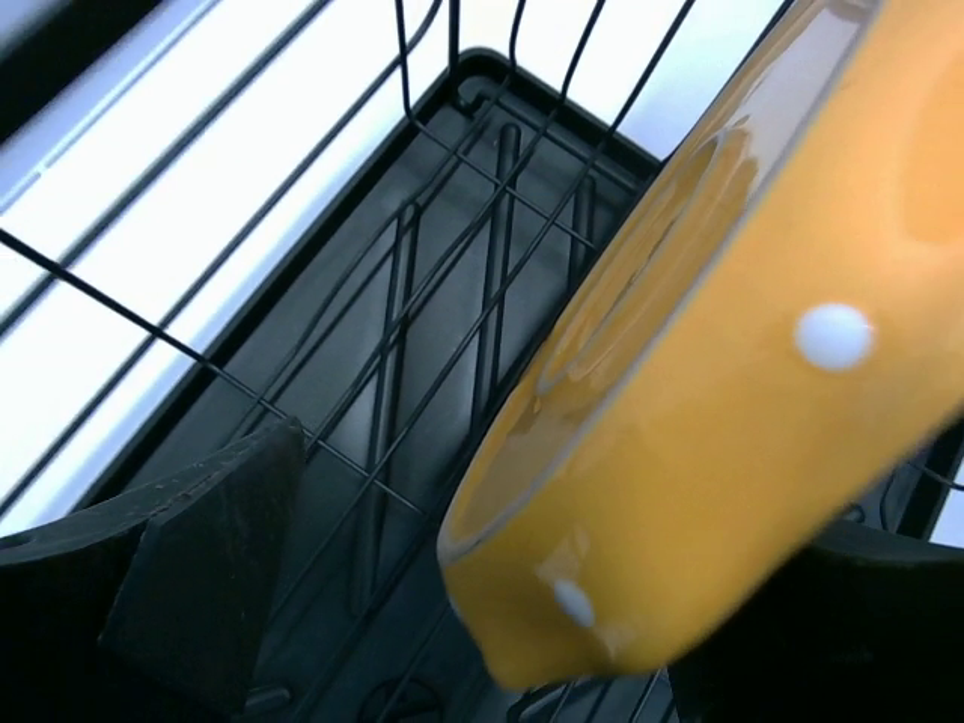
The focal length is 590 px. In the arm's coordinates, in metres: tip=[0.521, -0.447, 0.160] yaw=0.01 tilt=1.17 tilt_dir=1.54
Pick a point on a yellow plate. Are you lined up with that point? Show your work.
Yellow plate: at (758, 347)
Going straight down, the gripper lands at: (447, 480)
Offset right in the image ≈ 0.029 m
Offset up in the image ≈ -0.005 m, after correcting for the viewing angle (in raw pixels, the point is above the landing spot)
Image right, in the arm's axes = (cos(yaw), sin(yaw)) = (cos(0.01), sin(0.01)) = (1.000, 0.010)
Image up, in the arm's axes = (-sin(yaw), cos(yaw)) = (-0.010, 1.000)
Move = offset right × image right + offset up × image up = 0.029 × (1.000, 0.010) + (-0.005) × (-0.010, 1.000) = (0.029, -0.005) m
Goal = tip + move = (0.521, -0.447) + (0.029, -0.005) = (0.550, -0.452) m
Length of the move = √(0.029² + (-0.005)²) = 0.029 m
Lined up (within 0.02 m)? 0.029 ≥ 0.02, so no
